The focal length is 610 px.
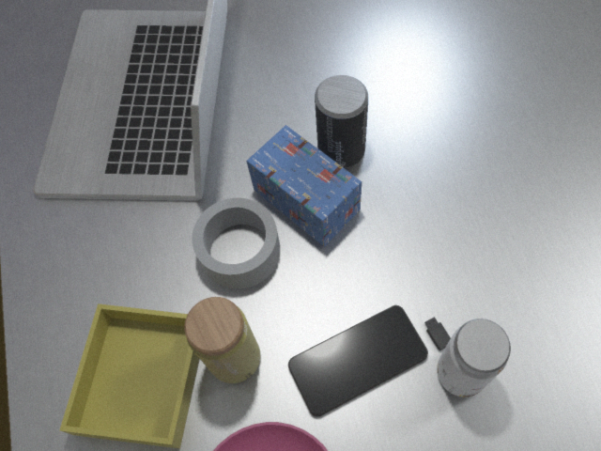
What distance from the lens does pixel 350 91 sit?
2.437ft

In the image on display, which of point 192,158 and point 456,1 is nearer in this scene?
point 192,158

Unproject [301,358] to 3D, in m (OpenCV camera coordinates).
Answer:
(0.002, 0.155, 0.718)

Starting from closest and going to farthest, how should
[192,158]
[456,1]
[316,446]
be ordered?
[316,446], [192,158], [456,1]

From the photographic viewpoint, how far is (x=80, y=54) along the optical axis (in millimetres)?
936

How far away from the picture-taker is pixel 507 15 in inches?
37.12

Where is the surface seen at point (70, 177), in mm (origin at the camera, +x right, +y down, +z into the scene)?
(-307, -65, 842)

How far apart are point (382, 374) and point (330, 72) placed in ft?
1.49

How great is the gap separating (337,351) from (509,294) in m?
0.23

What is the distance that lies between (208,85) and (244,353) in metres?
0.32

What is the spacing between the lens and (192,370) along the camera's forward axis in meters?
0.71

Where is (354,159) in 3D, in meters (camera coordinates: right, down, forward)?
(0.072, -0.089, 0.820)

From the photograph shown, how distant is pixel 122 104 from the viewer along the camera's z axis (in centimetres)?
89.1

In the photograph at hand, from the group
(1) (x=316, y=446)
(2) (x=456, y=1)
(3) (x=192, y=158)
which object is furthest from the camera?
(2) (x=456, y=1)

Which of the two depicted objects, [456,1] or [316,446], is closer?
[316,446]

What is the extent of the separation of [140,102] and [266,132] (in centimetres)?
18.5

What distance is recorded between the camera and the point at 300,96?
896mm

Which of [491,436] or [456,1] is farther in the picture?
[456,1]

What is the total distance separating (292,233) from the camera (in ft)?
2.62

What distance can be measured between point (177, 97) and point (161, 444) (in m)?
0.47

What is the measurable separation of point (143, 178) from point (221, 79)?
0.645ft

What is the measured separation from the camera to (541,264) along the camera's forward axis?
2.490 feet

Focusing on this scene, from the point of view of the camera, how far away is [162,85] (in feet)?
2.96
